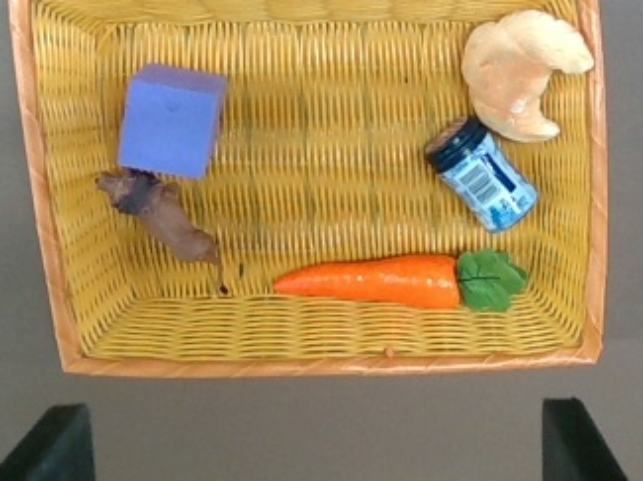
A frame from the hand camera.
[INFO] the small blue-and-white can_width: 4 cm.
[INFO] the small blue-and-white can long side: 8 cm.
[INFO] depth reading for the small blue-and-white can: 55 cm.
